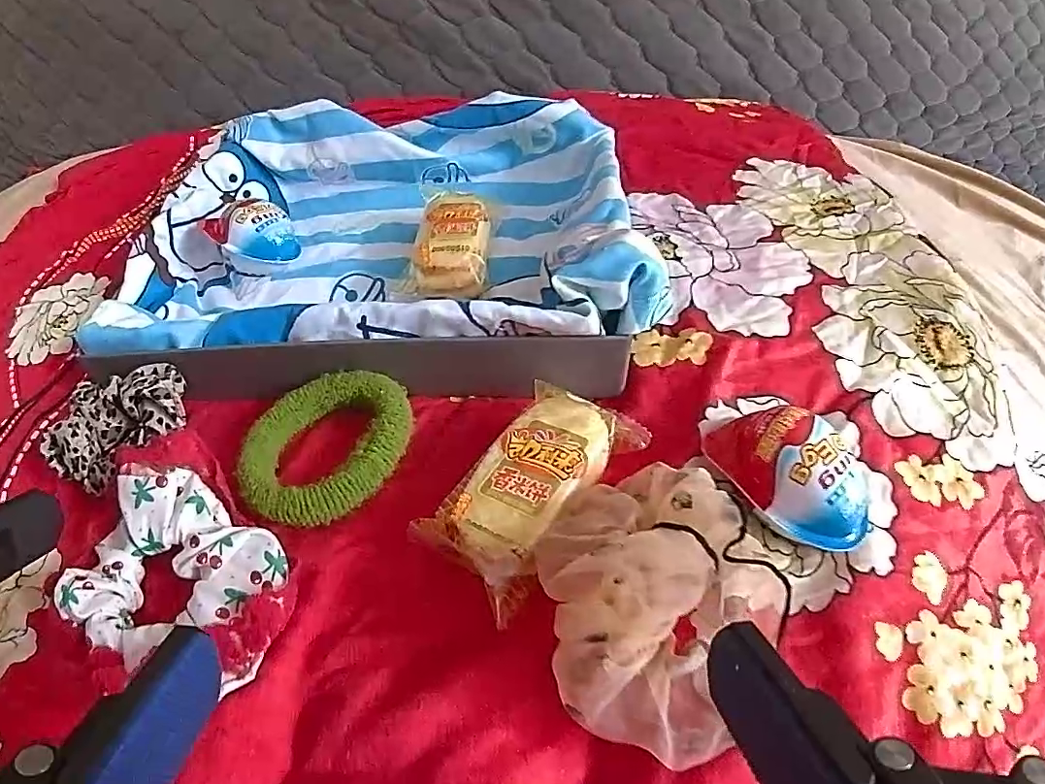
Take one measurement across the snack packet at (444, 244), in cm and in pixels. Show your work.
Real span ~ 4.0 cm
Endpoints: (414, 242), (488, 248)
Apparent span = sqrt((488 - 414)**2 + (248 - 242)**2) = 74 px
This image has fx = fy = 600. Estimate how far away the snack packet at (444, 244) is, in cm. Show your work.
Depth = focal length * real span / apparent span = 600 * 4.0 / 74 = 32.4 cm
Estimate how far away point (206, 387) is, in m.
0.292
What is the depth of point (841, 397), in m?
0.250
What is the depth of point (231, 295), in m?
0.345
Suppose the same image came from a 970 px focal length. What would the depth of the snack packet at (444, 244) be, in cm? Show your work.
Depth = focal length * real span / apparent span = 970 * 4.0 / 74 = 52.4 cm
